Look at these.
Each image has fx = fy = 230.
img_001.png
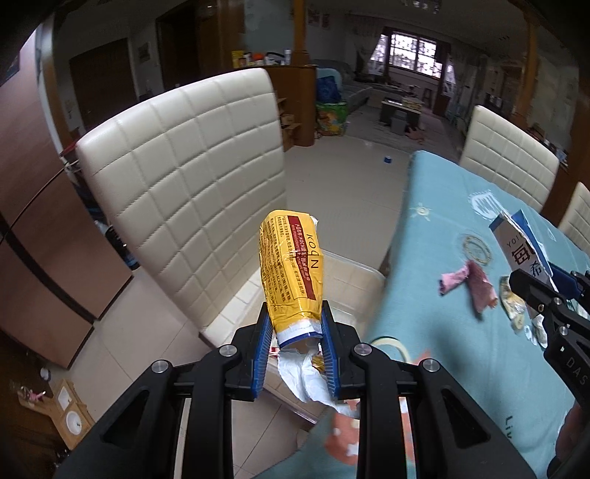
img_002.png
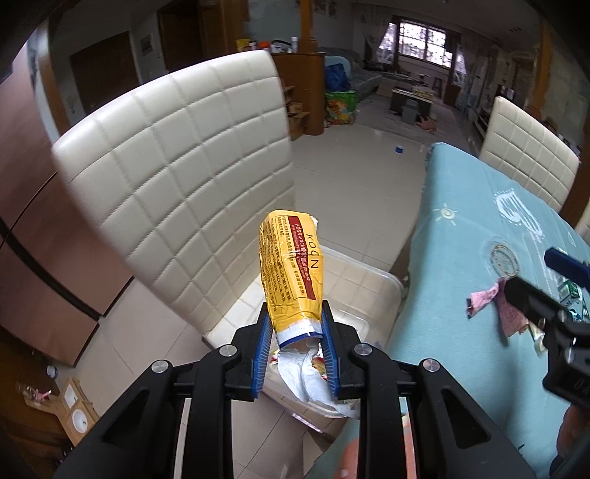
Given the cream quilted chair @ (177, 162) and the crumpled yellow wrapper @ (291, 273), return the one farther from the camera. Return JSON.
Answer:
{"estimate": "cream quilted chair"}
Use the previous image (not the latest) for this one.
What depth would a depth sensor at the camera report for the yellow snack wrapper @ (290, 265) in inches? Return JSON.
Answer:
{"estimate_in": 4.3}
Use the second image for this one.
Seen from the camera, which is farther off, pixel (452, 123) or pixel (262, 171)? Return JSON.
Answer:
{"estimate": "pixel (452, 123)"}
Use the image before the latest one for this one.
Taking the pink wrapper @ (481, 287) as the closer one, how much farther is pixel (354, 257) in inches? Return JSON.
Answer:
{"estimate_in": 40.4}
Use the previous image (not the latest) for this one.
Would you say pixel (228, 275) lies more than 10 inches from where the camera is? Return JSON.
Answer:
{"estimate": true}
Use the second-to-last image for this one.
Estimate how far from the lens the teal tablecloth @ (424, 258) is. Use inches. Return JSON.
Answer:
{"estimate_in": 10.9}
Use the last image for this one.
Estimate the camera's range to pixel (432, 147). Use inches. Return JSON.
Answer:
{"estimate_in": 18.2}
